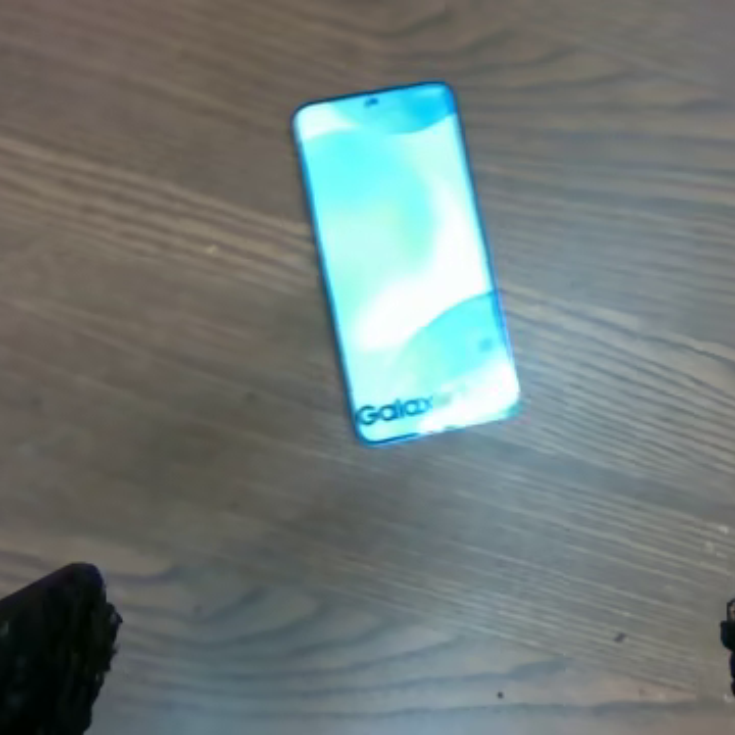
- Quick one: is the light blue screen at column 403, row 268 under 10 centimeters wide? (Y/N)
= Y
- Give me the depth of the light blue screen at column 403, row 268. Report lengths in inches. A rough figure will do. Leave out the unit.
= 12
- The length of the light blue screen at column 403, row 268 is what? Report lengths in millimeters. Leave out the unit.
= 156
